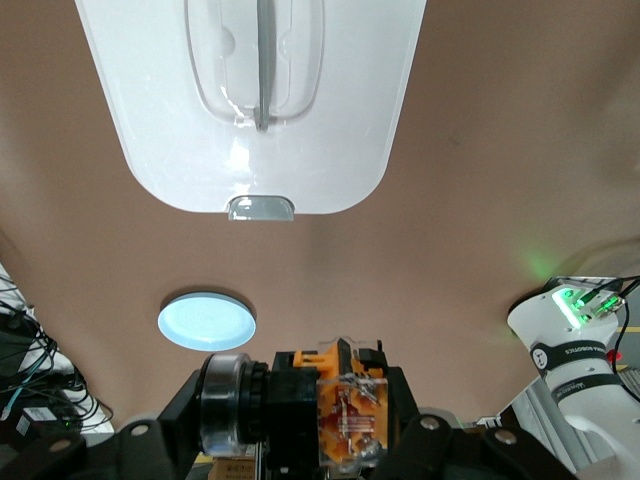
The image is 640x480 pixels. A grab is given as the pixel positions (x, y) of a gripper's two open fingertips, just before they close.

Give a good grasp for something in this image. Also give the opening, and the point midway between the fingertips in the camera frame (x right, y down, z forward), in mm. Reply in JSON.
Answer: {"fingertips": [[246, 87], [283, 91]], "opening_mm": 28, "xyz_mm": [-44, -116, 295]}

